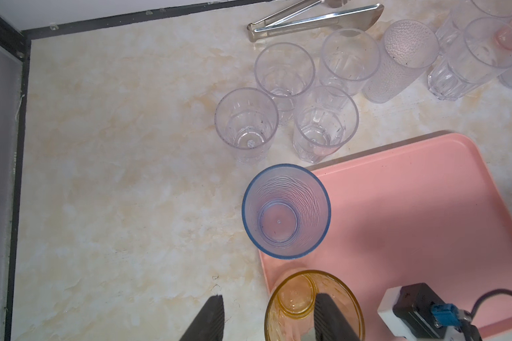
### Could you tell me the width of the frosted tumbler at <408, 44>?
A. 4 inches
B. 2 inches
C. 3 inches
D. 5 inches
C

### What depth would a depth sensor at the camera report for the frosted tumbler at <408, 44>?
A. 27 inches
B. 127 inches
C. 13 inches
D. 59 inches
C

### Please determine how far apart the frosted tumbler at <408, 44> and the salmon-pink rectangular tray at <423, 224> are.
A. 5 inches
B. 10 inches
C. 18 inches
B

